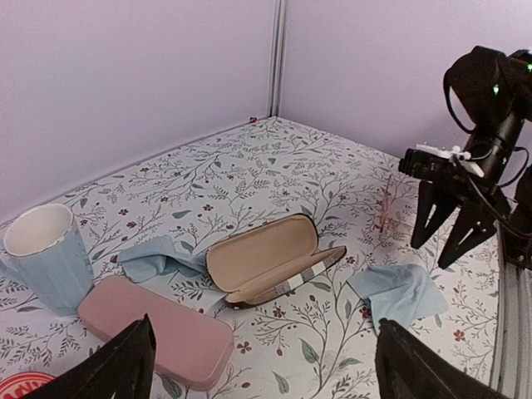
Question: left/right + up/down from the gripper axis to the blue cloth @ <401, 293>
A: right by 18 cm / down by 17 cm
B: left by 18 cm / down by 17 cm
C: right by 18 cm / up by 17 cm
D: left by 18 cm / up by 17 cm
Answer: A

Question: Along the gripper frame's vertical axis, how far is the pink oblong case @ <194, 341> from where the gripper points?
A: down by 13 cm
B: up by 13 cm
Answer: A

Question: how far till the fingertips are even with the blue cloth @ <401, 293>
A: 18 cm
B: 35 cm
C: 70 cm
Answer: A

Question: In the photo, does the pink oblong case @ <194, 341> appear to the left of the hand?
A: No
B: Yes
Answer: B

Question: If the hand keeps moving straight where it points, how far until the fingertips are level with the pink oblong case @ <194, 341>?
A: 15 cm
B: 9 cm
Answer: B

